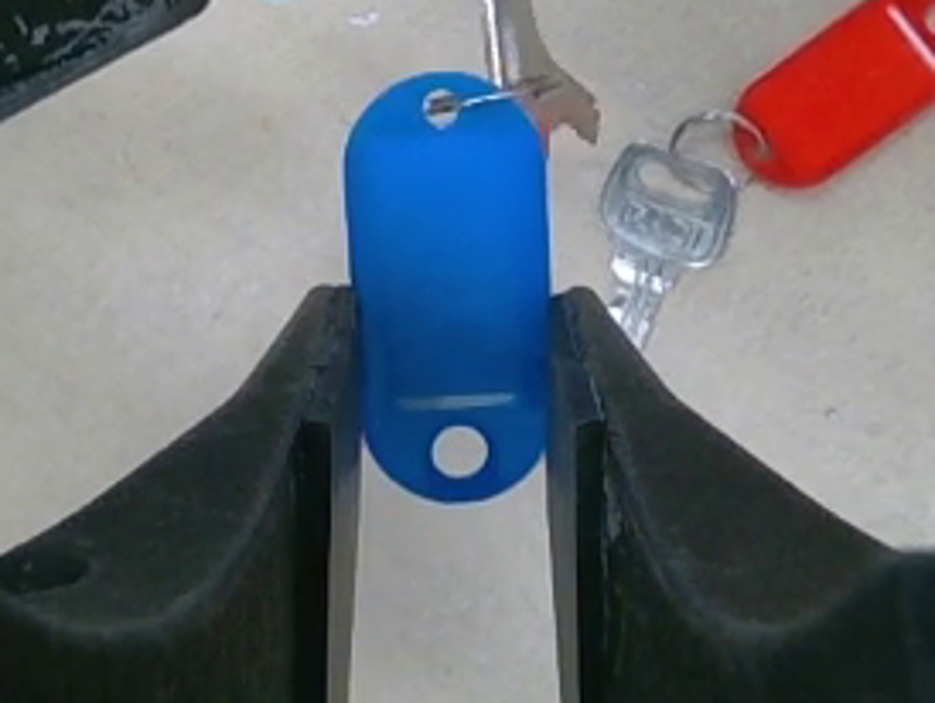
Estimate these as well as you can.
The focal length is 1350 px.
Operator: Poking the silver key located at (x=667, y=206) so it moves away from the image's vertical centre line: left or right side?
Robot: left
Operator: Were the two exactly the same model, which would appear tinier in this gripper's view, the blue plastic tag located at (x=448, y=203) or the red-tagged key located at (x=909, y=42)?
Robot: the red-tagged key
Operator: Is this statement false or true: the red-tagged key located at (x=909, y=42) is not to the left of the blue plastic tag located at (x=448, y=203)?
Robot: true
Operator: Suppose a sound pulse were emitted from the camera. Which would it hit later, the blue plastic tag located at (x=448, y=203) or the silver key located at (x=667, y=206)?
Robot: the silver key
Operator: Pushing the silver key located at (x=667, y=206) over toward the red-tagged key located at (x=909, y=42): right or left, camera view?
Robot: right
